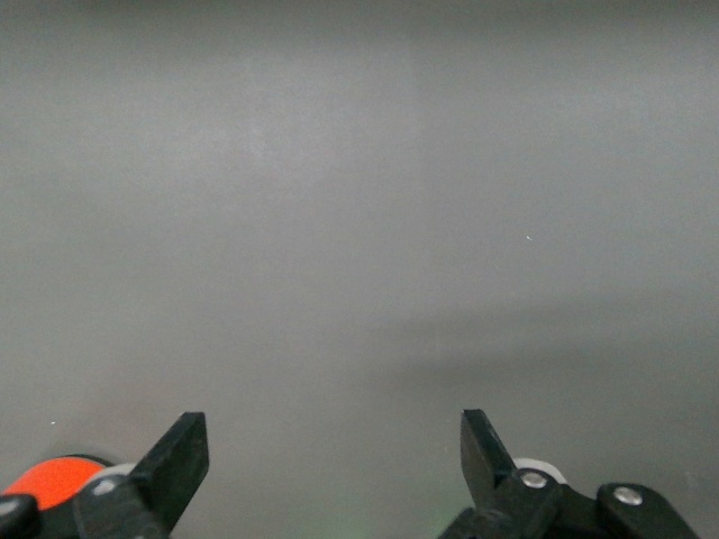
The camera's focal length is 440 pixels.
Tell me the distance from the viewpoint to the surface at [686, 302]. As far as I can tell, the surface at [686, 302] is 60.5 centimetres from the camera.
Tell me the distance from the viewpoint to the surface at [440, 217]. As far as I can tell, the surface at [440, 217] is 58.4 centimetres from the camera.
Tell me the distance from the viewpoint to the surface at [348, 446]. As far as I can tell, the surface at [348, 446] is 63.3 centimetres from the camera.
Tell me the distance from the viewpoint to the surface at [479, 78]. As far as I can tell, the surface at [479, 78] is 55.7 centimetres from the camera.
